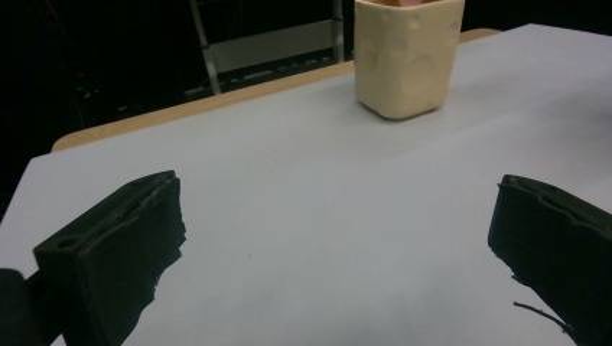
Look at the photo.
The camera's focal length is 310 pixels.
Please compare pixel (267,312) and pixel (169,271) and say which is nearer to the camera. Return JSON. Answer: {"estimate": "pixel (267,312)"}
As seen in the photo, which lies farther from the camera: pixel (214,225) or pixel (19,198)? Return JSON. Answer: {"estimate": "pixel (19,198)"}
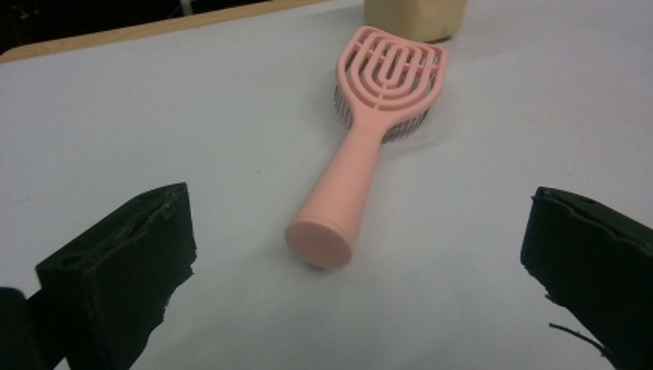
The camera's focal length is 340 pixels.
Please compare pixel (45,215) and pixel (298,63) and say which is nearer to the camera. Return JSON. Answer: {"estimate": "pixel (45,215)"}
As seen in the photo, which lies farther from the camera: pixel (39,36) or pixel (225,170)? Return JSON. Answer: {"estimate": "pixel (39,36)"}
